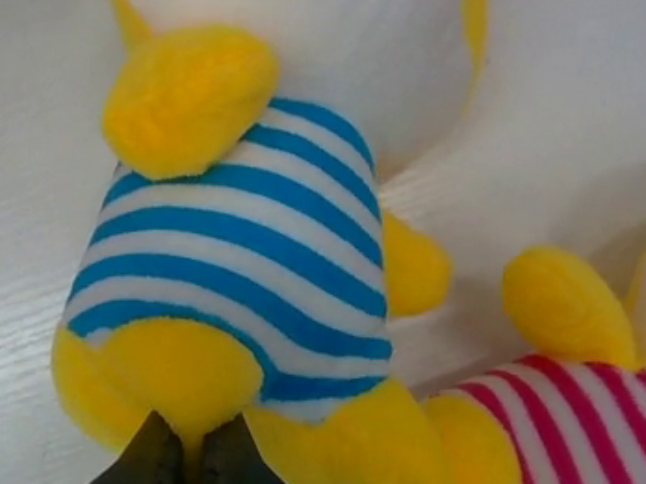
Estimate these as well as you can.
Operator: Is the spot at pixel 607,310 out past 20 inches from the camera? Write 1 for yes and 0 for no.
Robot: 0
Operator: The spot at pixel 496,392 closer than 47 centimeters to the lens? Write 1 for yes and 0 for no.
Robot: 1
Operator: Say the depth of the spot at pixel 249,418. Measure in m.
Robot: Estimated at 0.140 meters.
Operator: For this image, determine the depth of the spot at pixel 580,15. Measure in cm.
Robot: The camera is 27.2 centimeters from the spot at pixel 580,15.
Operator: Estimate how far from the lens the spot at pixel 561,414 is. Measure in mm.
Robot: Close to 194 millimeters.
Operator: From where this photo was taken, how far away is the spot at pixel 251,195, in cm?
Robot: It's roughly 15.0 centimeters from the lens.
